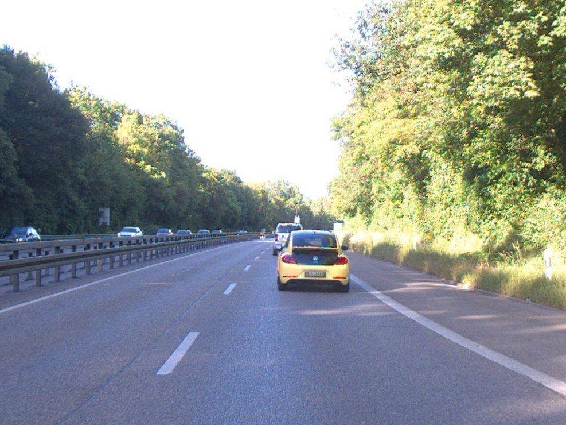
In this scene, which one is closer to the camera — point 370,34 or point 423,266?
point 370,34

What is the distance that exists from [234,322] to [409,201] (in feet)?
142

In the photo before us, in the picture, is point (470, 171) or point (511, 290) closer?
point (511, 290)

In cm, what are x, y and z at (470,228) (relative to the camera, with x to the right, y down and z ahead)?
(870, 72, 4273)

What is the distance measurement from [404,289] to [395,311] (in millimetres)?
6665

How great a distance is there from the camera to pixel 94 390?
8761mm

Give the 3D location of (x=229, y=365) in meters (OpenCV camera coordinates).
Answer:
(-0.59, 1.63, 10.35)

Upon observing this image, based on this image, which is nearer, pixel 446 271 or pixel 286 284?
pixel 286 284

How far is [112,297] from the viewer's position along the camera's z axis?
19360mm

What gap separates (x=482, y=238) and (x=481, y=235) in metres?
2.14

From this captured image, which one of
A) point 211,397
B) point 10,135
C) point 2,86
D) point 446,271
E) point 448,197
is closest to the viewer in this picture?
point 211,397

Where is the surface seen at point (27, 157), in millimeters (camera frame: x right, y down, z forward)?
(-21456, -4388, 78438)

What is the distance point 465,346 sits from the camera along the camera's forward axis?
41.0 ft

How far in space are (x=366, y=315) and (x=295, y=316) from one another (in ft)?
4.65

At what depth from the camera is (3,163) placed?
69.9 metres

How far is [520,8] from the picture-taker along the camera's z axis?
18.7 meters

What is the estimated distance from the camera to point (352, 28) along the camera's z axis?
108 ft

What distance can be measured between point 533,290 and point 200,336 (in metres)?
10.9

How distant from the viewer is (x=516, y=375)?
9923 mm

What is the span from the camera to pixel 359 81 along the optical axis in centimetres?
3134

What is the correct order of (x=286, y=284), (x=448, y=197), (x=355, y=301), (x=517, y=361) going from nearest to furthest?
(x=517, y=361), (x=355, y=301), (x=286, y=284), (x=448, y=197)

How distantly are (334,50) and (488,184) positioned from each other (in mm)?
9914

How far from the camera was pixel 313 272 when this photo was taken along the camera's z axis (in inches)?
850
